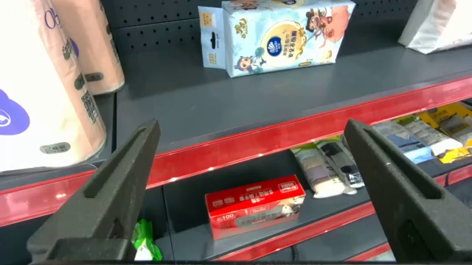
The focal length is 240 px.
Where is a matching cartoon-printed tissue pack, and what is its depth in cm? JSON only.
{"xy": [266, 36], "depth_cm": 37.9}
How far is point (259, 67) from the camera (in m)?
0.413
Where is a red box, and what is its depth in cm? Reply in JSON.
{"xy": [254, 206], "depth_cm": 56.7}
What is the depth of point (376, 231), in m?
1.025
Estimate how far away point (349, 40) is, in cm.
53.5
